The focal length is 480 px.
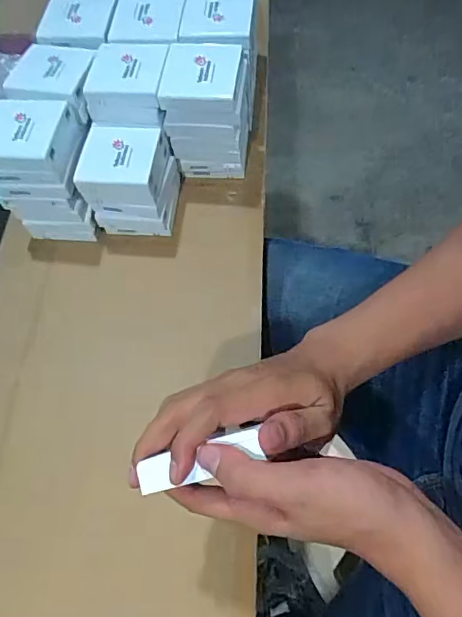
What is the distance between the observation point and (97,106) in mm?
542

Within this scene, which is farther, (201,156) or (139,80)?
(201,156)

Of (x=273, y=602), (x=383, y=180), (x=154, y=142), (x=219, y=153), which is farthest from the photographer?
(x=383, y=180)

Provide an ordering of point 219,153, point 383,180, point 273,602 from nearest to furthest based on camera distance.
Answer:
point 273,602 < point 219,153 < point 383,180

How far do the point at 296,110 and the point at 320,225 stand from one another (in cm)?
46.6

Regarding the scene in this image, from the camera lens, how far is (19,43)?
70.3 cm

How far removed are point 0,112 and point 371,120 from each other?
1.493 metres

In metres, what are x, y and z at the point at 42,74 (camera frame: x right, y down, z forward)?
(-0.213, -0.264, 0.536)

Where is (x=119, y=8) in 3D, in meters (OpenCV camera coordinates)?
(-0.134, -0.363, 0.570)

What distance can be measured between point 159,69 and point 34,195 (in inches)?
7.85

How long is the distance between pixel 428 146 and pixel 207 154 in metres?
1.354

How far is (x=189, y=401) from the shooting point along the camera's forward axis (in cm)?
31.5

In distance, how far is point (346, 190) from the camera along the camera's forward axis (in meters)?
1.586

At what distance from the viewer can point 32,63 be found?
0.549 metres

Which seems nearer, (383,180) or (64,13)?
(64,13)

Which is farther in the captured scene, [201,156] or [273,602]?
[201,156]

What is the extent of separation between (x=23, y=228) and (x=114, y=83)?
0.672 feet

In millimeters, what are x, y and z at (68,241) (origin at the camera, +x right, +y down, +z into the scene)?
(-210, -87, 620)

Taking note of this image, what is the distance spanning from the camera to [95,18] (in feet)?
1.843

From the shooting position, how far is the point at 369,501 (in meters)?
0.261

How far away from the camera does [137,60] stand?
1.759ft

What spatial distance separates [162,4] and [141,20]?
3.8 centimetres

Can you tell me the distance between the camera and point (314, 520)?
0.265 m
